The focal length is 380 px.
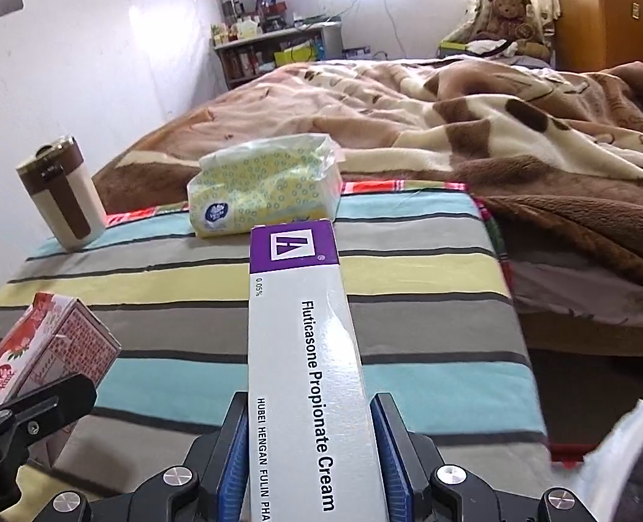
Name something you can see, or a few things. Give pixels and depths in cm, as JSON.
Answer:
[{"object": "cream box", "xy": [311, 395], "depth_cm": 10.3}, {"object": "cloth", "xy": [439, 297], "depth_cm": 24.0}]

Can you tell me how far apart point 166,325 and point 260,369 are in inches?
7.05

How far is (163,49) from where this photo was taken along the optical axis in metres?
1.661

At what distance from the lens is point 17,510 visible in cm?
14.0

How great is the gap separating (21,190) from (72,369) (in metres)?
1.334

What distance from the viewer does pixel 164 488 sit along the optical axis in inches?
2.53

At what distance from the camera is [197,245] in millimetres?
345

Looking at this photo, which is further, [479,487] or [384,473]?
[384,473]

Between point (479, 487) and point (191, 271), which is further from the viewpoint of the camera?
point (191, 271)

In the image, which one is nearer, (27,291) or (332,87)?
(27,291)

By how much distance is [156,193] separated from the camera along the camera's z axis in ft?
1.846

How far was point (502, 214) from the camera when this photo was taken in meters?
0.382

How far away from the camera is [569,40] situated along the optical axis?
1591 millimetres

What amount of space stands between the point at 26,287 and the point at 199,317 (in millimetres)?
294

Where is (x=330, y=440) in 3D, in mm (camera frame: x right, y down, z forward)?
(3, 47, 92)

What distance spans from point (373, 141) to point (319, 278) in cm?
55.3

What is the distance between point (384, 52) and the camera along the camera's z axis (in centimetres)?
228.1

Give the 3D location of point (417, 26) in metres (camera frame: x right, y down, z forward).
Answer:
(0.639, -1.584, 2.106)
